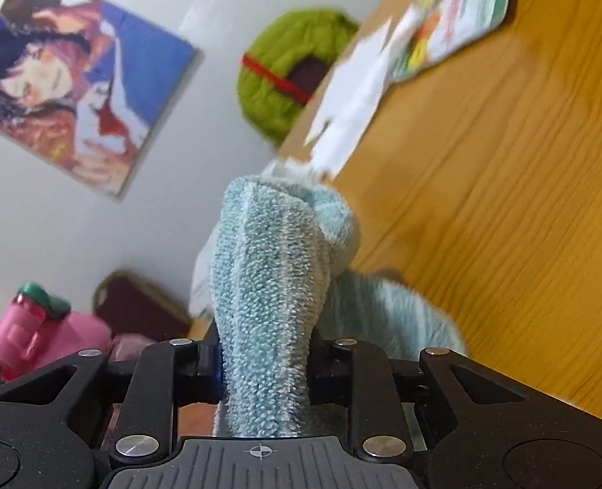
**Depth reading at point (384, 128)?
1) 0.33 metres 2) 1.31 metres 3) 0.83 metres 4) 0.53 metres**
1

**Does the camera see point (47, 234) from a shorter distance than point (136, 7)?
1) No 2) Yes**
1

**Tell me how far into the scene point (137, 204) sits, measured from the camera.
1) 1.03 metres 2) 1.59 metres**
2

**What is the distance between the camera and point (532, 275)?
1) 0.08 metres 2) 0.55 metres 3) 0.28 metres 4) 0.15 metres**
4

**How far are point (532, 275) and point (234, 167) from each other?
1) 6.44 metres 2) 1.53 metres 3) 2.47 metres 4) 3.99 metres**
2

